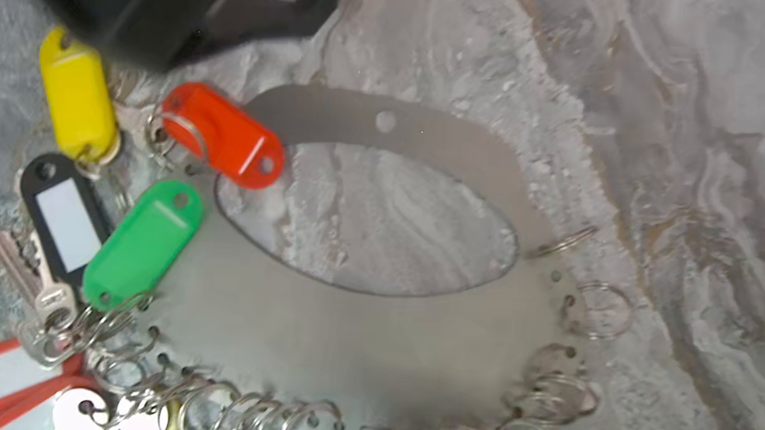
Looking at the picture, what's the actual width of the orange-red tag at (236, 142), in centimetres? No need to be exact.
roughly 2cm
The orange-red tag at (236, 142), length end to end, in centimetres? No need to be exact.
It's 5cm long.
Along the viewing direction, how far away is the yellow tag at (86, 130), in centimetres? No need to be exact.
19cm or so.
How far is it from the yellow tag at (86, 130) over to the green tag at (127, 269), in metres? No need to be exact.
Around 0.05m.
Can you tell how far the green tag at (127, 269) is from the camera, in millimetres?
Roughly 179mm from the viewpoint.
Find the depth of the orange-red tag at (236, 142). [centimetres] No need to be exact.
Roughly 19cm.
